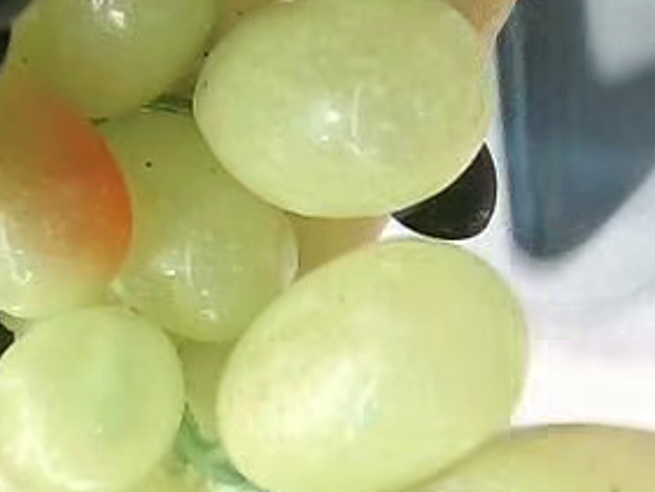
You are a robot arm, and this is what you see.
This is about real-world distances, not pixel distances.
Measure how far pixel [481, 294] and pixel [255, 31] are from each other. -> Looks like 3.6cm.
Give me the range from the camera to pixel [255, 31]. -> It's 7.7cm away.
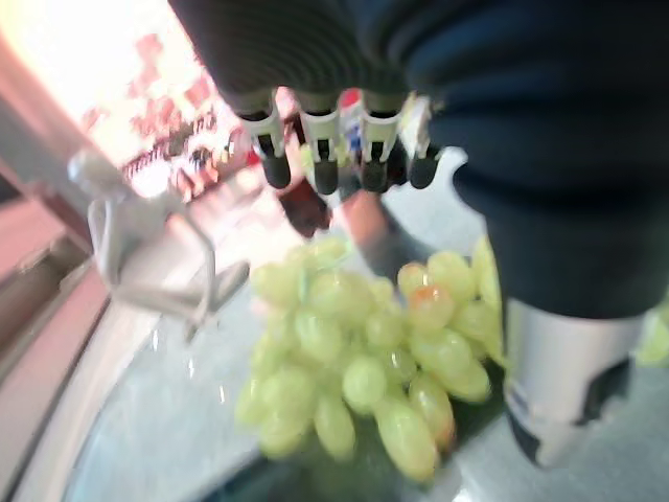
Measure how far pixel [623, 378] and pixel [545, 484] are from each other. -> Looks like 8.4cm.
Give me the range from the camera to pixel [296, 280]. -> It's 17.6cm away.
